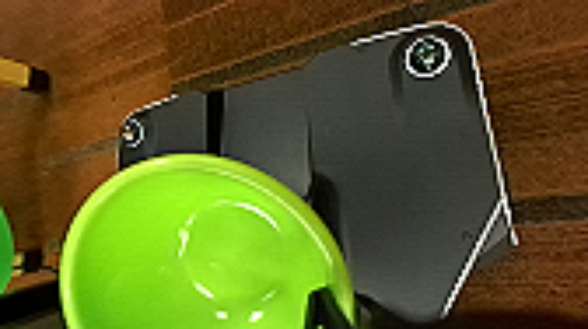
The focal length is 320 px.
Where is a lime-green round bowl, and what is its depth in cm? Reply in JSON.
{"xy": [201, 250], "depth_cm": 16.6}
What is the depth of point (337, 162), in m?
0.446
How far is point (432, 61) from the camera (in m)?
0.402
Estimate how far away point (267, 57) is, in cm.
81.7
